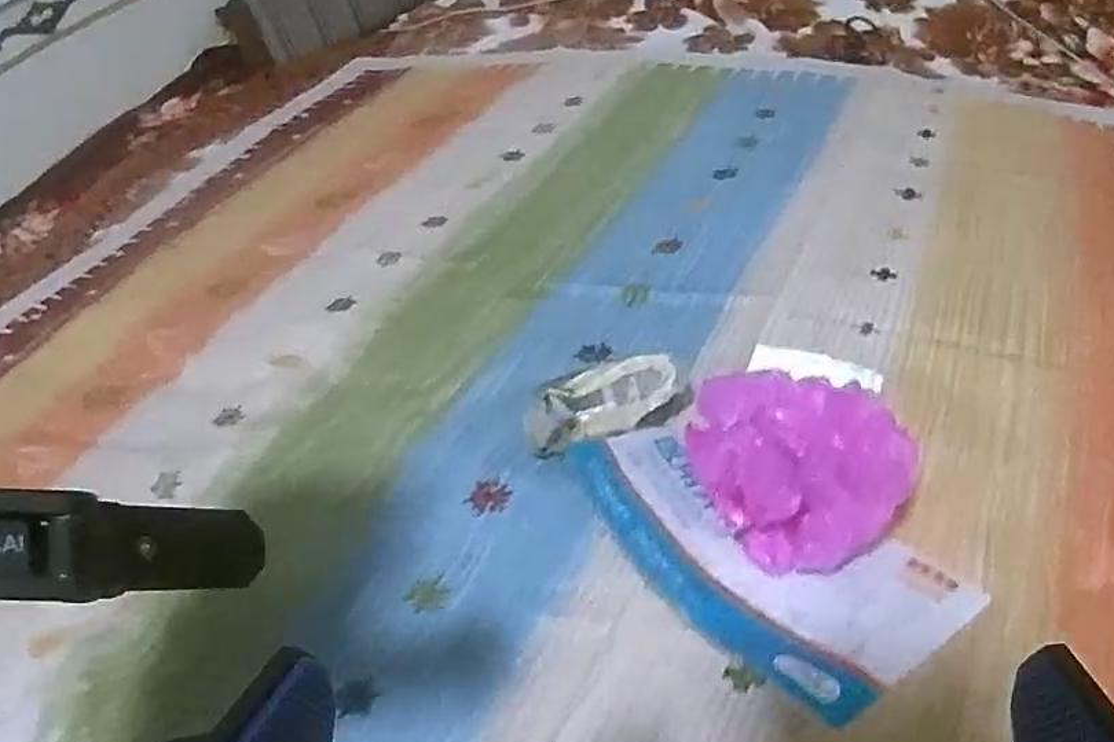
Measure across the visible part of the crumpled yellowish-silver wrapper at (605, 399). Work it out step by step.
Actual size ≈ 8.5 cm
Endpoints: (524, 424), (684, 375)
Size in pixels = √((684 − 524)² + (424 − 375)²) = 167 px
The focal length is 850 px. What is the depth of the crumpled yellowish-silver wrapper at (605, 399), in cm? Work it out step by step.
Depth = focal length × actual size / size in pixels = 850 × 8.5 / 167 = 43.3 cm
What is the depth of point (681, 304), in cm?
50.1
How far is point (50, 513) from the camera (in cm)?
12.5
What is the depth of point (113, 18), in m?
0.94
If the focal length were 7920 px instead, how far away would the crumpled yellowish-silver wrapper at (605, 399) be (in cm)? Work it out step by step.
Depth = focal length × actual size / size in pixels = 7920 × 8.5 / 167 = 403.1 cm
